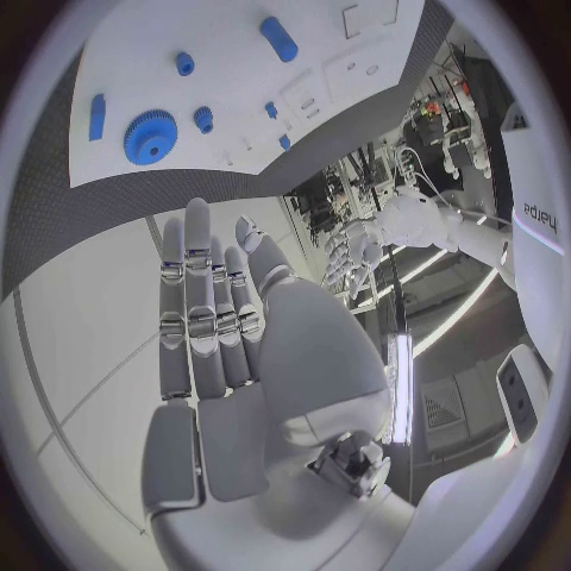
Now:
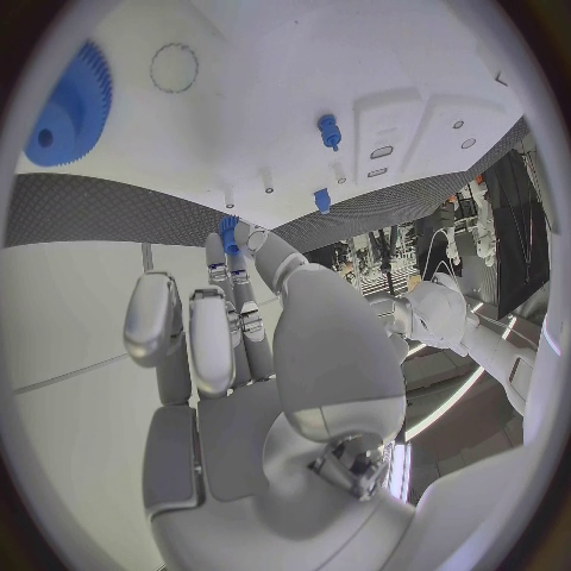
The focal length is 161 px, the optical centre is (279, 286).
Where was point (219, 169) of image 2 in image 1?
[221, 146]
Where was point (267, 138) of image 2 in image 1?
[241, 124]
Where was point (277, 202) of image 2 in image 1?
[257, 153]
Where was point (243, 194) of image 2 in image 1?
[236, 154]
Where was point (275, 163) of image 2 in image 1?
[249, 133]
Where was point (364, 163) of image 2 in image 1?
[300, 113]
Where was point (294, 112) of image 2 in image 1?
[251, 109]
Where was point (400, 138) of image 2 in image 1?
[314, 92]
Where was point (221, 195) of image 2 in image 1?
[224, 160]
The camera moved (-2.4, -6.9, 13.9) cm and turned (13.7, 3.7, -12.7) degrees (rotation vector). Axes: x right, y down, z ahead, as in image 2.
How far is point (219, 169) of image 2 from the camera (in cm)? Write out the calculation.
In image 1: (221, 146)
Lens distortion: too large to triangulate
Depth by eye: about 12.5 cm
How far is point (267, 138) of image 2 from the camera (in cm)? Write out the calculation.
In image 1: (241, 124)
Lens distortion: too large to triangulate
Depth by eye: about 10.7 cm
